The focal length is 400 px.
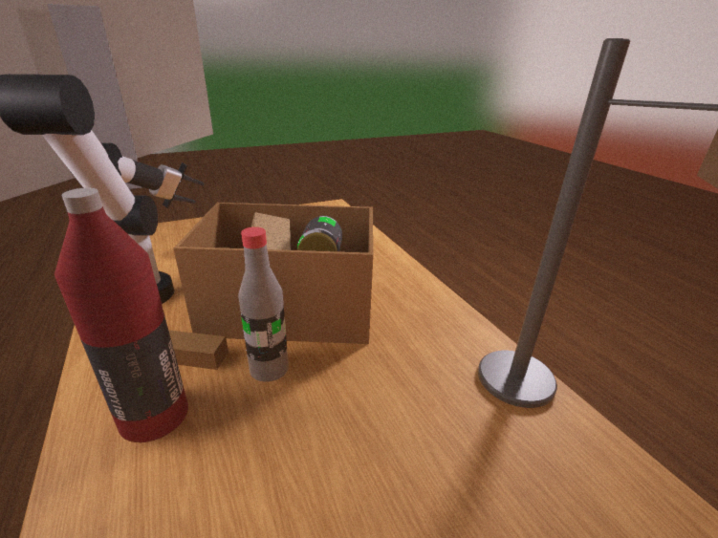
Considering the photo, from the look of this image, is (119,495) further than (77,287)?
Yes

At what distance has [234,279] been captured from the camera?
623 mm

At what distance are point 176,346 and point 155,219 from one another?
259 mm

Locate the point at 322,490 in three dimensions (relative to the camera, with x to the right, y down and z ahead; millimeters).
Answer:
(-41, 252, 453)

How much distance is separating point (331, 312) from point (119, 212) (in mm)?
386

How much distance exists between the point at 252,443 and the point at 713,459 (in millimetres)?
1552

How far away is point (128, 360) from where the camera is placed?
439mm

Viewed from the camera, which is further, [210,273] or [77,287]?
[210,273]

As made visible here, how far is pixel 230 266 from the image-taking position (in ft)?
2.01

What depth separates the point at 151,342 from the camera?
1.479 ft

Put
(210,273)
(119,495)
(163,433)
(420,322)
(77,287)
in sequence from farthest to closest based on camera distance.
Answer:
(420,322), (210,273), (163,433), (119,495), (77,287)

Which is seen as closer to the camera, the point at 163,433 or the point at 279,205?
the point at 163,433

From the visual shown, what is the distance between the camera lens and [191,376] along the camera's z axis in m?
0.60

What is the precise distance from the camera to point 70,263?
38.7 centimetres

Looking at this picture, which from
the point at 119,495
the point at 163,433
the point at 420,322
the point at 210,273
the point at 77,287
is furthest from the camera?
the point at 420,322

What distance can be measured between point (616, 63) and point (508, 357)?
0.42 m

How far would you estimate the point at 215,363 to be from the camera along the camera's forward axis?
60.8 cm

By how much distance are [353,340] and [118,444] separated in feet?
1.17

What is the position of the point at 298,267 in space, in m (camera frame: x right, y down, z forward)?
(-0.091, -0.003, 0.609)

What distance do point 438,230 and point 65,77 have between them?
2531 mm

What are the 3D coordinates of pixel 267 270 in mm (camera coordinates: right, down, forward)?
(-121, 3, 530)

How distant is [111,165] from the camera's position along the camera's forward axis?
609 millimetres

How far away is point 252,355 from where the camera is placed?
0.58m
